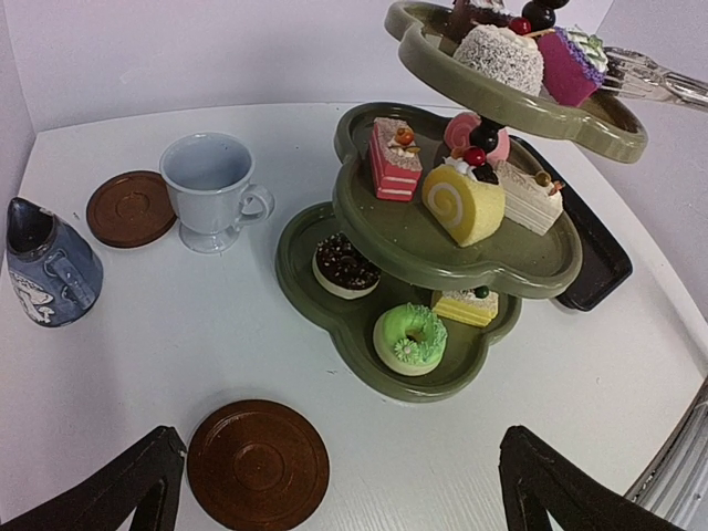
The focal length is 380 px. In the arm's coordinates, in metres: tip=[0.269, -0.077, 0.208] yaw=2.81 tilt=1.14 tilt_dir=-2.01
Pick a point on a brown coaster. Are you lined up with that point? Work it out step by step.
Brown coaster: at (257, 465)
Spot straight below the gripper: (279, 492)
Offset right in the image ≈ -0.019 m
Offset up in the image ≈ 0.020 m
Image right, in the arm's axes = (cos(yaw), sin(yaw)) = (cos(2.81), sin(2.81)) = (-0.946, 0.326)
Image up, in the arm's axes = (-sin(yaw), cos(yaw)) = (-0.326, -0.946)
Move = offset right × image right + offset up × image up = -0.019 × (-0.946, 0.326) + 0.020 × (-0.326, -0.946) = (0.011, -0.025) m
Target = tip + move = (0.269, -0.077) + (0.011, -0.025) = (0.280, -0.102) m
Length of the move = √(0.011² + (-0.025)²) = 0.027 m
Lined up (within 0.02 m)? 0.027 ≥ 0.02, so no
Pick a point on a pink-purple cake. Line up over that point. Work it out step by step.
Pink-purple cake: at (573, 64)
Spot straight below the gripper: (279, 492)
Offset right in the image ≈ 0.122 m
Offset up in the image ≈ 0.184 m
Image right, in the arm's axes = (cos(yaw), sin(yaw)) = (cos(2.81), sin(2.81)) = (-0.946, 0.326)
Image up, in the arm's axes = (-sin(yaw), cos(yaw)) = (-0.326, -0.946)
Move = offset right × image right + offset up × image up = 0.122 × (-0.946, 0.326) + 0.184 × (-0.326, -0.946) = (-0.175, -0.134) m
Target = tip + move = (0.269, -0.077) + (-0.175, -0.134) = (0.094, -0.211) m
Length of the move = √((-0.175)² + (-0.134)²) = 0.220 m
Lined up already (within 0.02 m)? 0.220 ≥ 0.02, so no
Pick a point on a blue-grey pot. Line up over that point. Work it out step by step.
Blue-grey pot: at (44, 266)
Spot straight below the gripper: (279, 492)
Offset right in the image ≈ -0.212 m
Offset up in the image ≈ 0.125 m
Image right, in the arm's axes = (cos(yaw), sin(yaw)) = (cos(2.81), sin(2.81)) = (-0.946, 0.326)
Image up, in the arm's axes = (-sin(yaw), cos(yaw)) = (-0.326, -0.946)
Move = offset right × image right + offset up × image up = -0.212 × (-0.946, 0.326) + 0.125 × (-0.326, -0.946) = (0.160, -0.187) m
Target = tip + move = (0.269, -0.077) + (0.160, -0.187) = (0.429, -0.264) m
Length of the move = √(0.160² + (-0.187)²) = 0.246 m
Lined up already (within 0.02 m)? 0.246 ≥ 0.02, so no
